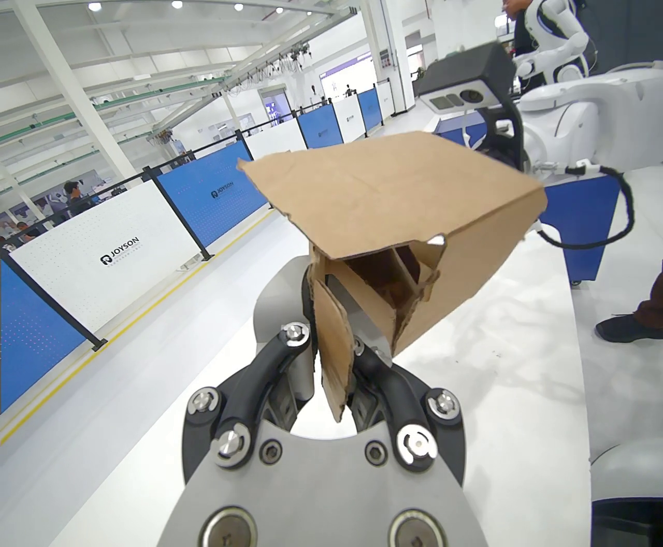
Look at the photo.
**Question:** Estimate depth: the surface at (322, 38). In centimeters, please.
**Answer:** It's 547.4 centimeters away.

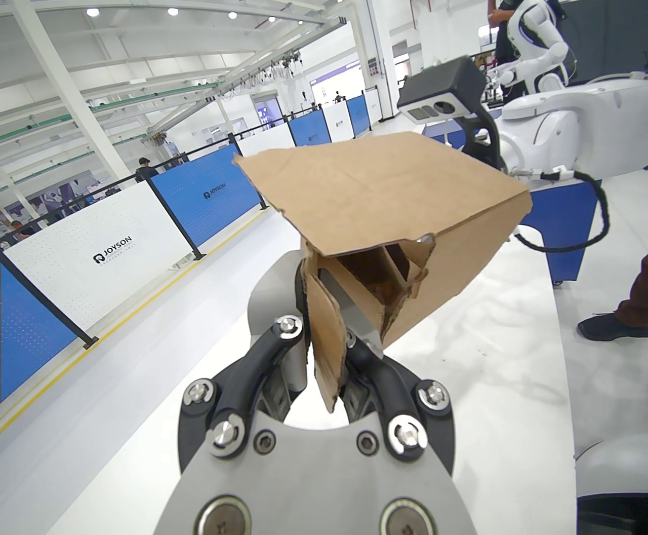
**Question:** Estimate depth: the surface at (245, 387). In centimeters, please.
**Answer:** It's 7.1 centimeters away.

